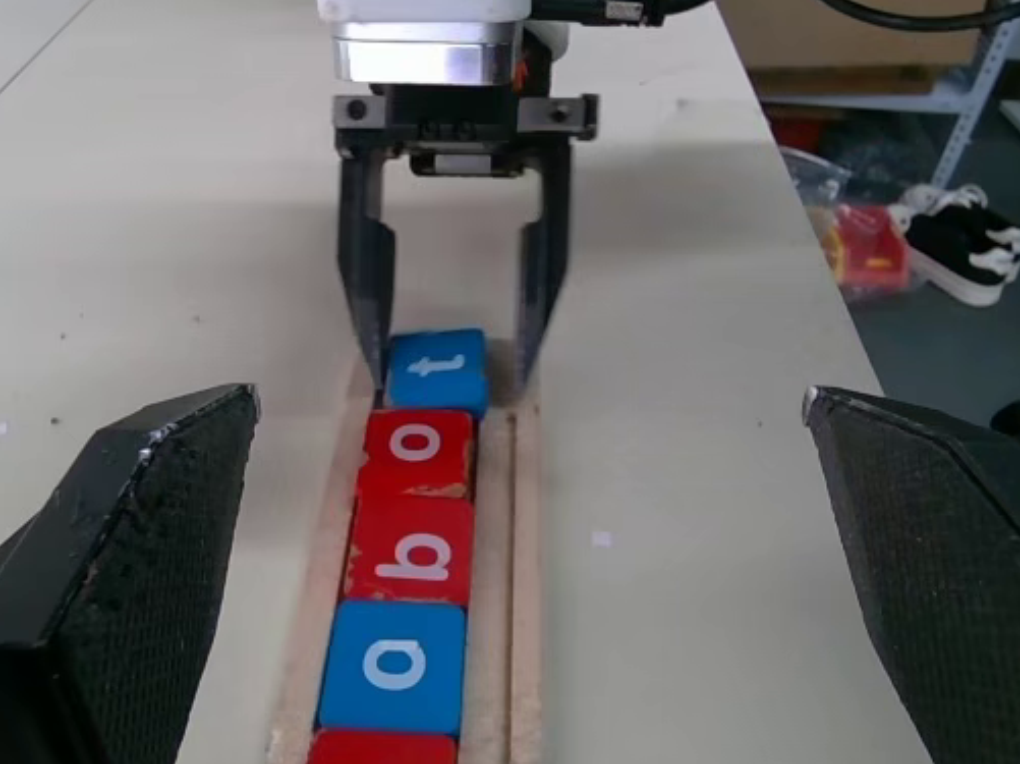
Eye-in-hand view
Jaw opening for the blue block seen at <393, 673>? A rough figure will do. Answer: ~3 cm
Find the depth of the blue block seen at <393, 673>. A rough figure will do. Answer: ~18 cm
